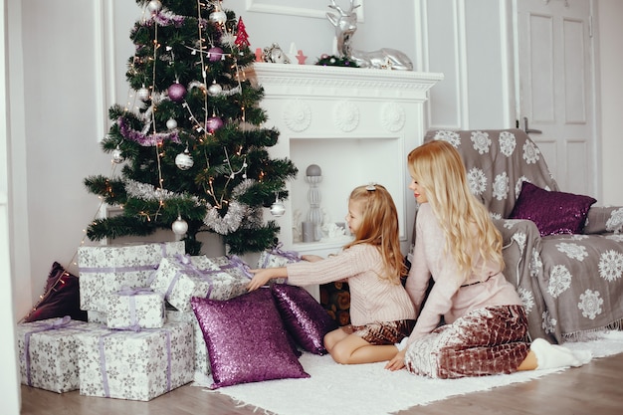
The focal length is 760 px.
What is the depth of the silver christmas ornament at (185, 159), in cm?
294.5
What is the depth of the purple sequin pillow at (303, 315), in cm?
314.1
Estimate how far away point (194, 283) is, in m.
2.801
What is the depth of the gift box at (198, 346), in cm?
277.7
